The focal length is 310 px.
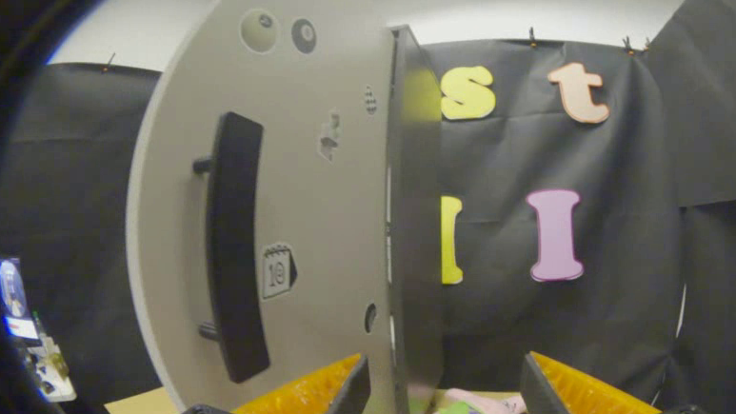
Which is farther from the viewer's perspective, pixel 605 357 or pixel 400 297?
pixel 605 357

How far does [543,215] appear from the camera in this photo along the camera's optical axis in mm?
784

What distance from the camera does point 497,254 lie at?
2.720 feet

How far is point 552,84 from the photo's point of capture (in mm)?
811

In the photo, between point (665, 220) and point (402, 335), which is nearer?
point (402, 335)

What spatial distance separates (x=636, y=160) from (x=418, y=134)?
718mm

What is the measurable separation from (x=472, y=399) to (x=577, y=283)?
1.702ft

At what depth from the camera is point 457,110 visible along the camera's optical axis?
37.28 inches

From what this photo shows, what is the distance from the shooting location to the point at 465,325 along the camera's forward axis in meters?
0.84

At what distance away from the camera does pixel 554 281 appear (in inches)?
29.16

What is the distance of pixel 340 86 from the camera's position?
0.34 metres

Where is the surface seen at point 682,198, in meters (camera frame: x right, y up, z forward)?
(0.904, 0.069, 0.542)

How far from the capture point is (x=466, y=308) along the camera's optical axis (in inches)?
33.27

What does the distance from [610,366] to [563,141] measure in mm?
854

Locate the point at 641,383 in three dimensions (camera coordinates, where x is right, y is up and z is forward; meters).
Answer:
(0.841, -0.649, 0.512)

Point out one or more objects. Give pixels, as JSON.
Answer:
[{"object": "long black handle", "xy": [234, 246]}, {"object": "shoe cabinet door", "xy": [292, 207]}]

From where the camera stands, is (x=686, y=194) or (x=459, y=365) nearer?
(x=686, y=194)

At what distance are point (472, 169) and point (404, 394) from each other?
29.21 inches
